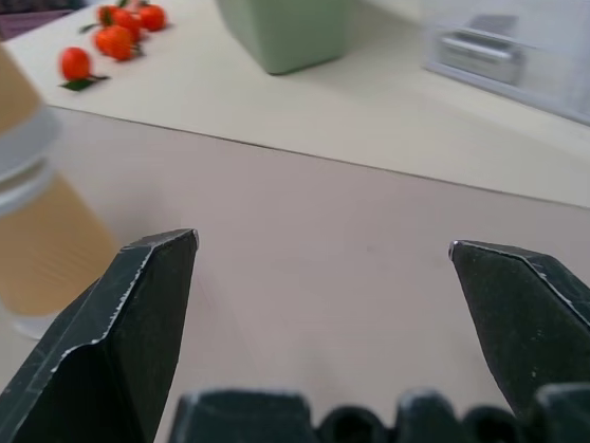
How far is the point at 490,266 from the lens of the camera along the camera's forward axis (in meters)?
0.085

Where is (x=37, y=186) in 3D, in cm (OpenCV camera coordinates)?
(-12.0, -1.6, 19.5)

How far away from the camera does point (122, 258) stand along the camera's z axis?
0.071 meters

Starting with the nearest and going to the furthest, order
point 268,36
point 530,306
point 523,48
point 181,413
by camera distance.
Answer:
point 181,413 < point 530,306 < point 523,48 < point 268,36

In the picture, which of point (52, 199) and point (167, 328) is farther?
point (52, 199)

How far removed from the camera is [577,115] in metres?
0.321

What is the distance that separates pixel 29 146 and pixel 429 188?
0.233m

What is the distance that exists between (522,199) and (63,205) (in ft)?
0.867

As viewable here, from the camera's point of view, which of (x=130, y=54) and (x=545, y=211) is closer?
(x=545, y=211)

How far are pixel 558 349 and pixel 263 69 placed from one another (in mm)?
438

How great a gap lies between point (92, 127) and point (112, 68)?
6.54 inches

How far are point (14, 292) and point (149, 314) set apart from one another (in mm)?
184

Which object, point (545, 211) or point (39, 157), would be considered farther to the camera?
point (545, 211)

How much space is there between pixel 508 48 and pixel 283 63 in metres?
0.212

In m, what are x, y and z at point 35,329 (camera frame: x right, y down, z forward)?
(-0.141, 0.059, 0.227)

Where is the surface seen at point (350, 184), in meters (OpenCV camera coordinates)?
(0.039, -0.026, 0.297)

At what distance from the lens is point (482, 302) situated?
0.293 ft

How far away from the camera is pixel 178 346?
8.4cm

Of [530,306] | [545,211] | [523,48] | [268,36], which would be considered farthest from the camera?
[268,36]

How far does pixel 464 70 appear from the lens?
385 millimetres

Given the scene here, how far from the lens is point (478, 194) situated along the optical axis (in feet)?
0.889

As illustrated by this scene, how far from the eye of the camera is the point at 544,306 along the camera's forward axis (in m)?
0.069

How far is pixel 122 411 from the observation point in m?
0.062
